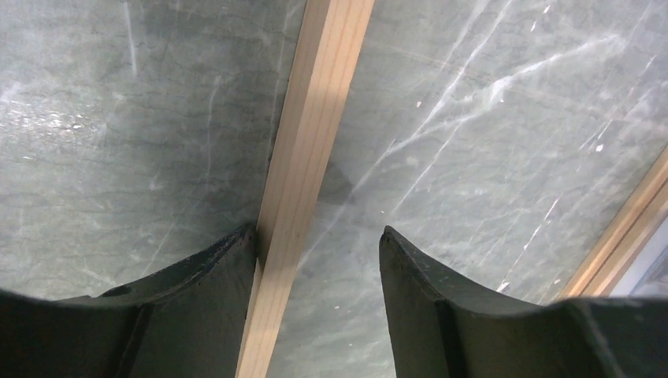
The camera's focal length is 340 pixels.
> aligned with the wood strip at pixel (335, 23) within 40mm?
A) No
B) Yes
A)
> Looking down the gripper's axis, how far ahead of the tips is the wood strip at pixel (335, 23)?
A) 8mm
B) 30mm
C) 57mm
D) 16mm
B)
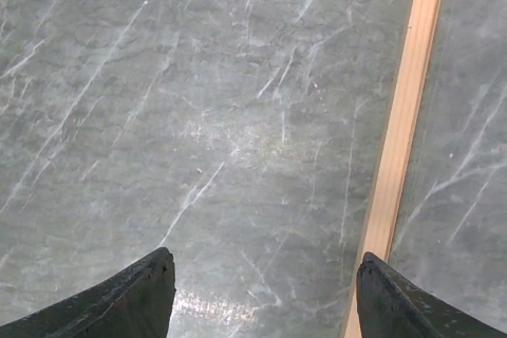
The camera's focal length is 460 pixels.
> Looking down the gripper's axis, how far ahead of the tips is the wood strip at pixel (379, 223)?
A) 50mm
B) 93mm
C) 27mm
B)
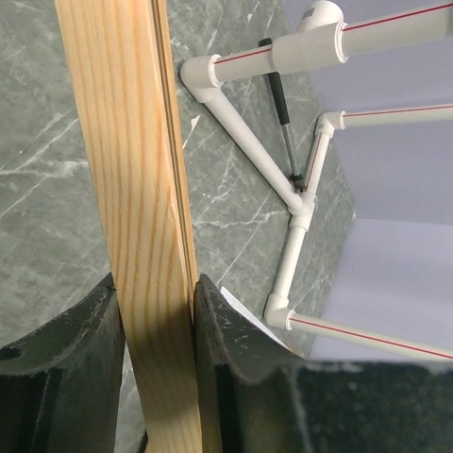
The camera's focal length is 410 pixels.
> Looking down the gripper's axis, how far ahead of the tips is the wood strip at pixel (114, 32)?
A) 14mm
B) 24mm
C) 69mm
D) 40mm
A)
